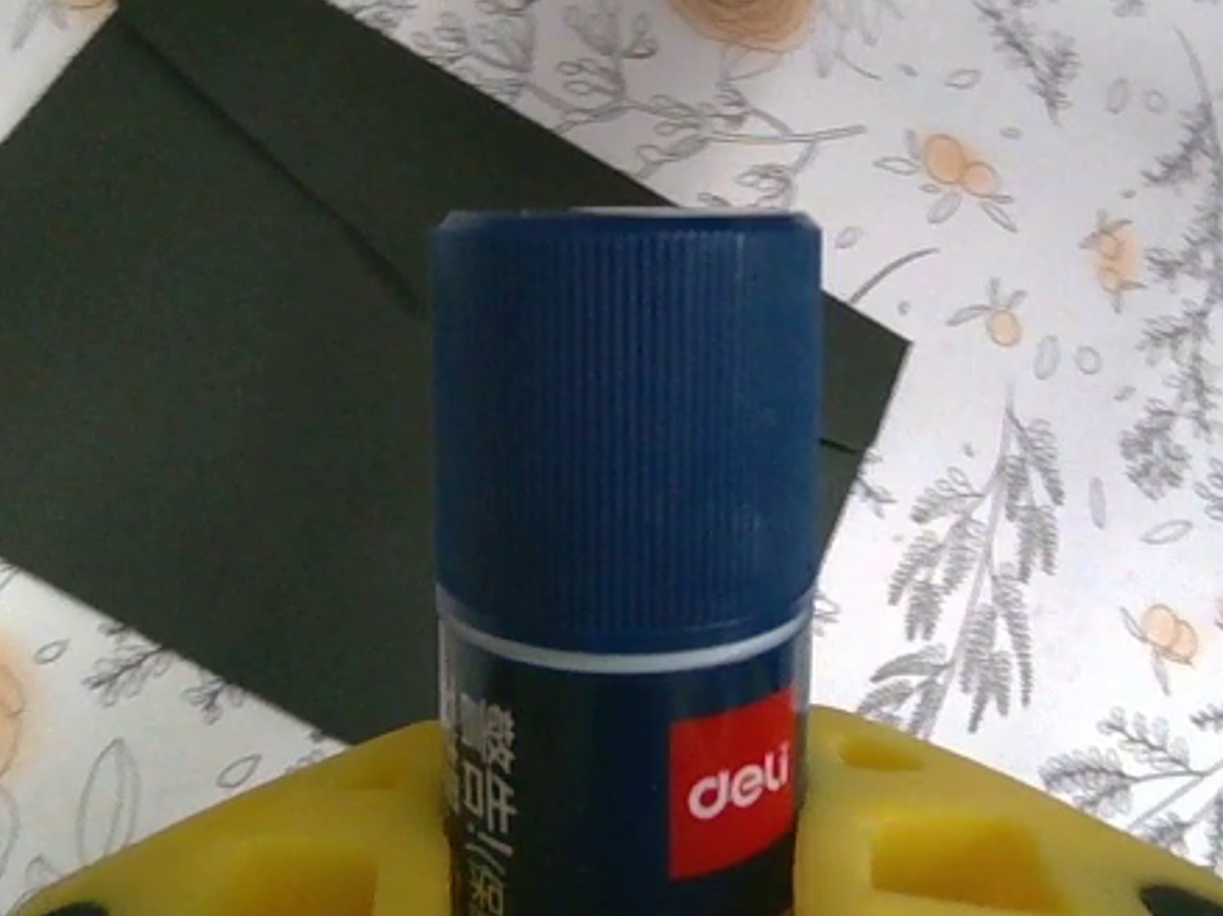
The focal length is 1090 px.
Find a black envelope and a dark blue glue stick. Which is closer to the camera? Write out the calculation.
Black envelope: pixel (138, 372), depth ≈ 19.4 cm
Dark blue glue stick: pixel (624, 353), depth ≈ 6.0 cm
Comparison: 6.0 < 19.4
Closer to the camera: dark blue glue stick
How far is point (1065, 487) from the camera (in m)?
0.239
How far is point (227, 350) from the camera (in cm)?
19.9
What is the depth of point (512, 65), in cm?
23.4
